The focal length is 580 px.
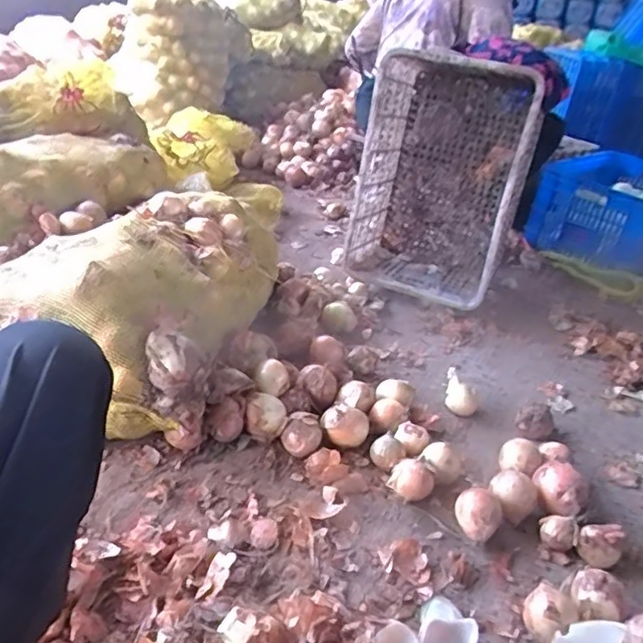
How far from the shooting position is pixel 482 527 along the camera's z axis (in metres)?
0.796

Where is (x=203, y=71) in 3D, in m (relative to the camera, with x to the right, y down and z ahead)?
(-0.440, -0.932, 2.152)

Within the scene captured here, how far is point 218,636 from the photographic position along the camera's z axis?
62.3 cm

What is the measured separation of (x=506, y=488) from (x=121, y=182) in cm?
91.4

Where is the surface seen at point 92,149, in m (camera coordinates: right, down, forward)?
(-0.478, -0.360, 1.211)

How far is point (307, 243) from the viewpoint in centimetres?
165.7

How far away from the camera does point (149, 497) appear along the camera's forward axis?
822 millimetres

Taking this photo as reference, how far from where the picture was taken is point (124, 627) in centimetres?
65.3

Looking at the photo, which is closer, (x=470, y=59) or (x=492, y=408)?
(x=492, y=408)

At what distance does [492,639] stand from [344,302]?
2.441ft

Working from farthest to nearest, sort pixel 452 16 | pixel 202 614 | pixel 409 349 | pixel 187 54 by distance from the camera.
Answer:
pixel 187 54, pixel 452 16, pixel 409 349, pixel 202 614

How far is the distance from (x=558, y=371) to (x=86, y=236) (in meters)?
0.960

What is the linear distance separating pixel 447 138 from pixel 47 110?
95.5cm

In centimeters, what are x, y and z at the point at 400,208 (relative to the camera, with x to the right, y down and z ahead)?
(21.6, -31.1, 157.9)

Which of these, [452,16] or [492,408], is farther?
[452,16]

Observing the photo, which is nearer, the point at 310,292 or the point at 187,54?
the point at 310,292

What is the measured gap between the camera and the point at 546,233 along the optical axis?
1731mm

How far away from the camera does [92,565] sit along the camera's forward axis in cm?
68.6

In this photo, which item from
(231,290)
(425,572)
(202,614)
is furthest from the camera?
(231,290)

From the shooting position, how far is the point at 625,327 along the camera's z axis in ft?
4.455

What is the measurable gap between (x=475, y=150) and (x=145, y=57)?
54.27 inches

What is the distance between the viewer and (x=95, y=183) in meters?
1.154

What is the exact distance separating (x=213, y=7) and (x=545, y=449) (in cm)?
202.6
